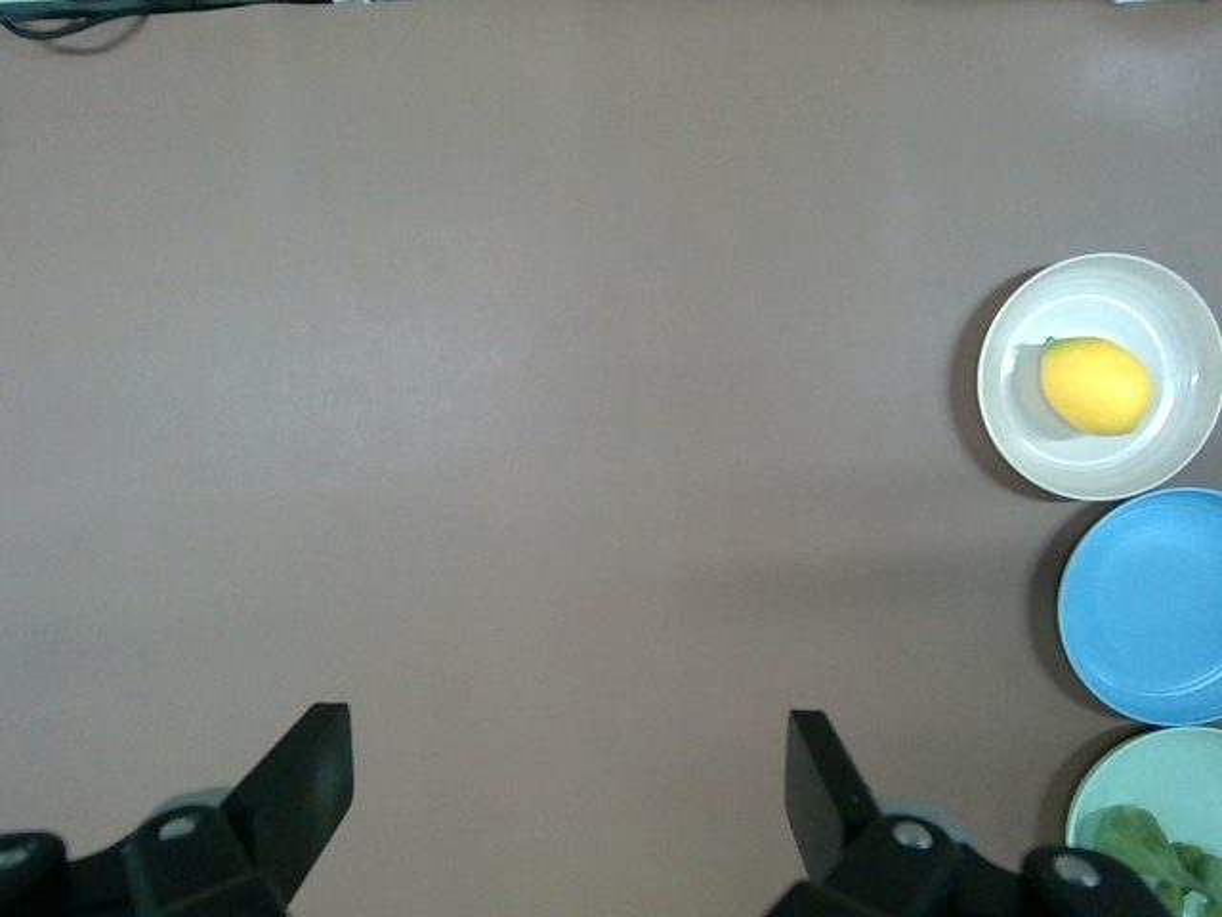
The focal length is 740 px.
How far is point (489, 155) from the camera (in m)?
0.606
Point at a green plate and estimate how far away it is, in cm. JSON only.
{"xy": [1108, 784], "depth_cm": 62.6}
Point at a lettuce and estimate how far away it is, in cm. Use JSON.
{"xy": [1154, 849], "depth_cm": 61.2}
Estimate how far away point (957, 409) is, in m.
0.617
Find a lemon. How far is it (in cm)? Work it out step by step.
Location: (1096, 383)
Edges: (1096, 339), (1096, 434)
Size in the image = 434 - 339 = 95 px
Physical size ≈ 7.1 cm
Distance from the camera = focal length × physical size / size in the image = 740 × 7.1 / 95 = 55.3 cm
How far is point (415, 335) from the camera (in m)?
0.617
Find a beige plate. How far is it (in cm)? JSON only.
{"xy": [1012, 411], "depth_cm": 60.6}
